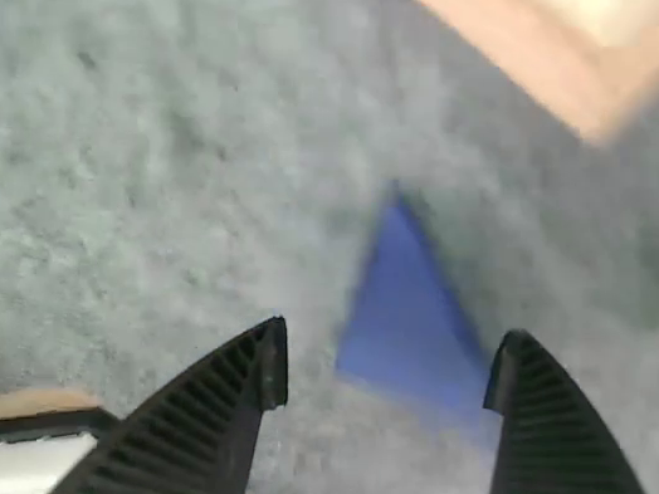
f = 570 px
> Estimate the camera's range to the surface at x=215, y=376. Give it in cm.
10.6
> Need depth of the surface at x=315, y=247 from the camera. Give it in cm.
13.2
> Guess how far the surface at x=232, y=328 is from the lens. Give it in cm.
14.8
> Between the surface at x=467, y=18 and the surface at x=639, y=225, which is further from where the shot was taken?
surface at x=639, y=225
> the depth at the surface at x=321, y=192? Give it in cm.
12.4
> Depth reading at the surface at x=250, y=59? Give it in cm.
11.1
> Taking depth into account, what's the distance between the surface at x=250, y=59 and the surface at x=232, y=328? Give it in cm.
6.9
